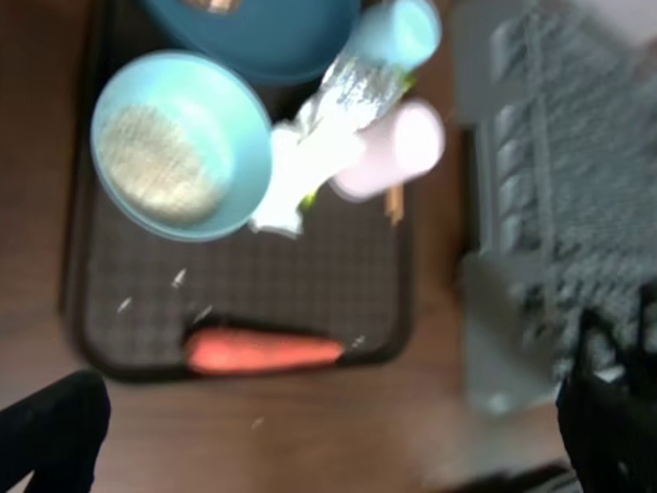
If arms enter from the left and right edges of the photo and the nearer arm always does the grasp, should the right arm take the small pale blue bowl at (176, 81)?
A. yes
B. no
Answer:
B.
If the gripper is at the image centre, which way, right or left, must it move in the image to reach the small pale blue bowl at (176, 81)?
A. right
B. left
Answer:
B.
